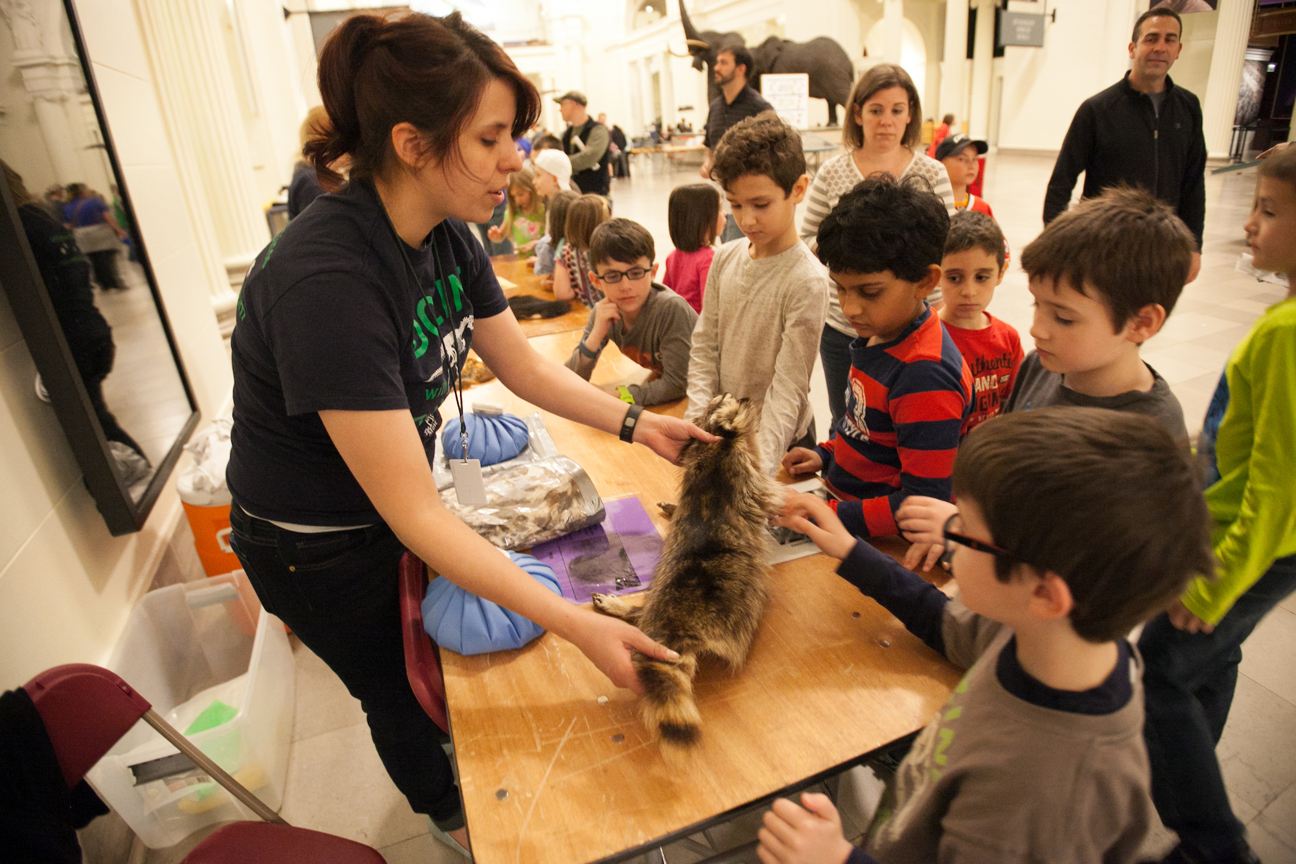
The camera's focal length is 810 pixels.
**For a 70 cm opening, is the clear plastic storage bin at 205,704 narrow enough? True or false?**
true

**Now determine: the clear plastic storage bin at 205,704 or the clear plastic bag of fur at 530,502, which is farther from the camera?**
the clear plastic storage bin

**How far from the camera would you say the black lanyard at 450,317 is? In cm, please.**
~101.9 cm

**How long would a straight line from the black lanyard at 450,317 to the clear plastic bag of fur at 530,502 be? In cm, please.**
~32.7 cm

